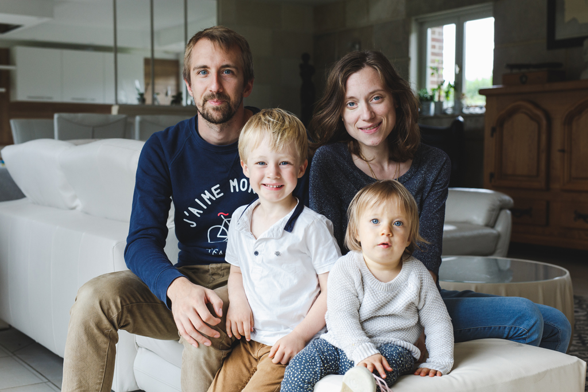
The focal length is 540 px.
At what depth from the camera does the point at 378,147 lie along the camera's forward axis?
145 centimetres

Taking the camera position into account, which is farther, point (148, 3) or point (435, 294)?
point (148, 3)

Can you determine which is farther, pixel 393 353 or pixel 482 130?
pixel 482 130

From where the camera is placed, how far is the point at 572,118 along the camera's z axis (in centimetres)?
383

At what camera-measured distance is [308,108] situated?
7035 millimetres

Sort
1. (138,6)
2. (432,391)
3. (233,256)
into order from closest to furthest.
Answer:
(432,391), (233,256), (138,6)

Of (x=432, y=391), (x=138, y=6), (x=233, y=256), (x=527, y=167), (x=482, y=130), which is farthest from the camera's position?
(x=138, y=6)

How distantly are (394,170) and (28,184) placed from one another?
1660 mm

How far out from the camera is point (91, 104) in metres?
7.39

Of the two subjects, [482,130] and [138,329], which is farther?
[482,130]

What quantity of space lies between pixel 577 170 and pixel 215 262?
324 centimetres

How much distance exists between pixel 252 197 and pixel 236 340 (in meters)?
0.39

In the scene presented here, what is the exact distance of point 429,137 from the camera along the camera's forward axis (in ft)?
16.0

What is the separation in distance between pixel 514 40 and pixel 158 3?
421cm

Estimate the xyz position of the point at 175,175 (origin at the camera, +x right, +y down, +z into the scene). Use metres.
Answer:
(-0.32, -0.06, 1.47)

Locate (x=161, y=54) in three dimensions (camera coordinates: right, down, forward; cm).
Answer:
(-175, -185, 714)

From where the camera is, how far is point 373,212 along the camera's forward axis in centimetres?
109

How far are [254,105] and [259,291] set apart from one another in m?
6.29

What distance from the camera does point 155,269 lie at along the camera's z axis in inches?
50.5

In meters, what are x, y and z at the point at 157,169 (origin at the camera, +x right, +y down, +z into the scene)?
(-0.37, -0.07, 1.47)

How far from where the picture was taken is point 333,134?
4.86 feet

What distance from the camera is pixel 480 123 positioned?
5465 millimetres

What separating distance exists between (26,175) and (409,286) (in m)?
1.85
